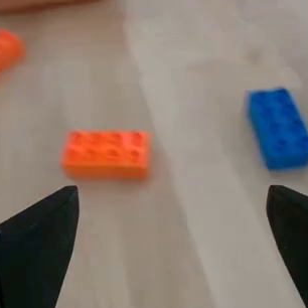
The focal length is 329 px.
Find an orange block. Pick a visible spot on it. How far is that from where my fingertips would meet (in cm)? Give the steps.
Where the fingertips would meet: pixel (172, 199), depth ≈ 10.9 cm
Orange block: pixel (107, 154), depth ≈ 23.8 cm
Ahead = object depth - fingertip depth = 23.8 - 10.9 = 12.9 cm
Right of the fingertips ≈ -3.5 cm
Down from the fingertips ≈ -1.0 cm
Distance = √(ahead² + right² + down²) = √(12.9² + (-3.5)² + (-1.0)²) = 13.4 cm
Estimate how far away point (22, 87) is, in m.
0.328
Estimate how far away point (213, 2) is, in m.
0.383
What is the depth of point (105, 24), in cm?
37.9
